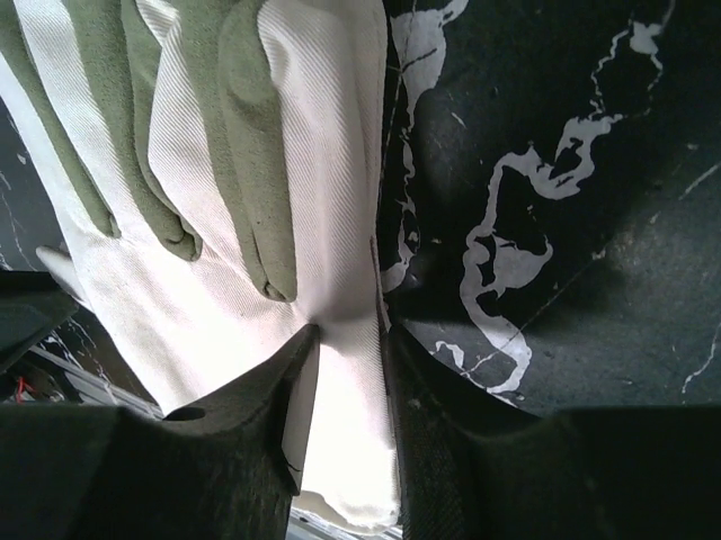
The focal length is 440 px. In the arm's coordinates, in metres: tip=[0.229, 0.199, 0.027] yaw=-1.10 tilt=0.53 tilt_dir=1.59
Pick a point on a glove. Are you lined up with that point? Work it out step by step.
Glove: pixel (163, 258)
Where the gripper would land: (353, 332)
Offset right in the picture: about -0.062 m
Offset up in the picture: about 0.021 m
Picture right, in the arm's axes = (cos(yaw), sin(yaw)) = (cos(-1.10), sin(-1.10)) = (0.454, -0.891)
Picture up, in the arm's axes = (-sin(yaw), cos(yaw)) = (0.891, 0.454)
Move = offset right * picture right + offset up * picture up = -0.062 * (0.454, -0.891) + 0.021 * (0.891, 0.454) = (-0.009, 0.065) m
Goal = tip + move = (0.229, 0.199) + (-0.009, 0.065) = (0.220, 0.264) m
Distance to move = sqrt((-0.009)^2 + 0.065^2) = 0.066 m
Lined up (within 0.02 m)? 0.066 >= 0.02, so no
